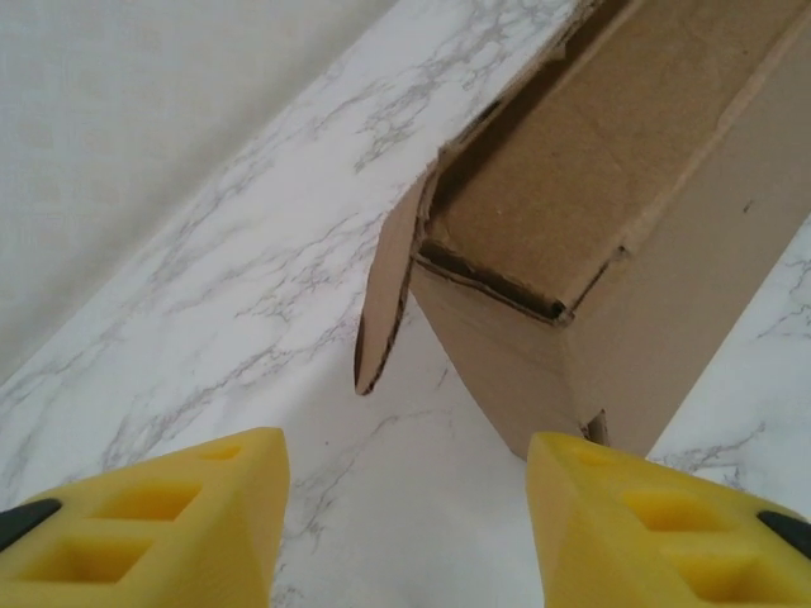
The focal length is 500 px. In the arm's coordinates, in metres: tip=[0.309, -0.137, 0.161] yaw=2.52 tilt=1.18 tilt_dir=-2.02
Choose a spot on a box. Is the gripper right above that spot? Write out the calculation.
Box: at (581, 246)
Spot straight below the gripper: (547, 569)
Gap right in the image ≈ 0.039 m
Gap up in the image ≈ 0.034 m
Image right, in the arm's axes = (cos(yaw), sin(yaw)) = (cos(2.52), sin(2.52)) = (-0.813, 0.582)
Image up, in the arm's axes = (-sin(yaw), cos(yaw)) = (-0.582, -0.813)
Move = gap right × image right + gap up × image up = 0.039 × (-0.813, 0.582) + 0.034 × (-0.582, -0.813) = (-0.051, -0.005) m
Target = tip + move = (0.309, -0.137) + (-0.051, -0.005) = (0.258, -0.142) m
Length of the move = √((-0.051)² + (-0.005)²) = 0.051 m
Lined up (within 0.02 m)? 0.051 ≥ 0.02, so no
